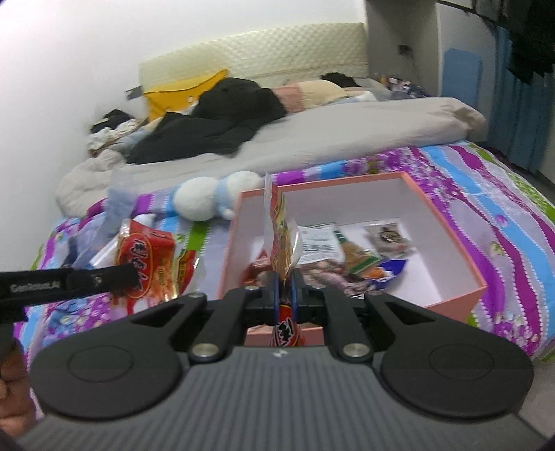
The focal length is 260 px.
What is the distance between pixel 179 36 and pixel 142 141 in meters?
1.291

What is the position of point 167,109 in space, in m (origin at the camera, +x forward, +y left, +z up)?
(1.654, 0.835, 0.767)

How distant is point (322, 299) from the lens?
0.091 meters

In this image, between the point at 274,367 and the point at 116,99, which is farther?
the point at 116,99

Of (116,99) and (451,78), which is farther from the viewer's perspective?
(116,99)

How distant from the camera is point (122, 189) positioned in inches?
23.77

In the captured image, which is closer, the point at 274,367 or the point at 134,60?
the point at 274,367

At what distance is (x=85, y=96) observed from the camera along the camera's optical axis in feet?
4.784

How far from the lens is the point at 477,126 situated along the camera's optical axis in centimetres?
82.9

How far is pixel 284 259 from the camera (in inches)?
5.02

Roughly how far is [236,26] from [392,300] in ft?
7.001

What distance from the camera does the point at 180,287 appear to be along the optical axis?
0.684ft

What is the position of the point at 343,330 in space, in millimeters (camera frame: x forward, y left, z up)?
(64, -17, -32)

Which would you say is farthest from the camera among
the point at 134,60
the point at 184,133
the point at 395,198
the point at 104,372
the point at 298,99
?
the point at 134,60

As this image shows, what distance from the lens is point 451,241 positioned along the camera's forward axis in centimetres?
32.6

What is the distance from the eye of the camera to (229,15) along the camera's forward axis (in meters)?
1.519

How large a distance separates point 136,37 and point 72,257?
1.931 metres

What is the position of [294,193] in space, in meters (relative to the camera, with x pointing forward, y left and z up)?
(0.507, -0.026, 0.040)

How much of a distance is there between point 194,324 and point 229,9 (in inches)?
85.43

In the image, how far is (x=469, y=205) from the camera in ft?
1.681

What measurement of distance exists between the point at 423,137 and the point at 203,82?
151.3 centimetres

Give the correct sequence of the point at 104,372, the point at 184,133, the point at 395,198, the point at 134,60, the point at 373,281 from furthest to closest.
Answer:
the point at 134,60 → the point at 184,133 → the point at 395,198 → the point at 373,281 → the point at 104,372

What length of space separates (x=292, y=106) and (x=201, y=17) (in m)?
1.251
